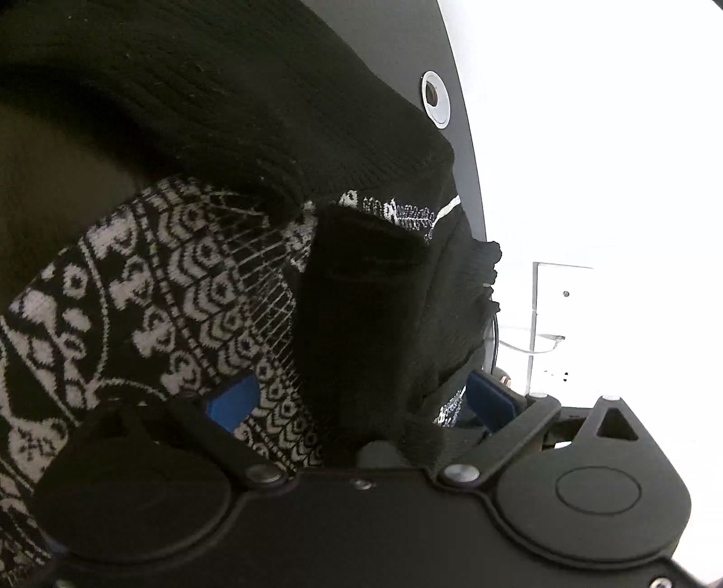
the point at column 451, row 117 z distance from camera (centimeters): 28.7
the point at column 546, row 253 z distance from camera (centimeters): 39.3
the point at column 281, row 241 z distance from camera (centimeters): 14.9
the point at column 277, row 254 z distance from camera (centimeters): 15.1
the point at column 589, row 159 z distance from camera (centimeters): 29.1
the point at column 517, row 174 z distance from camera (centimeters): 35.1
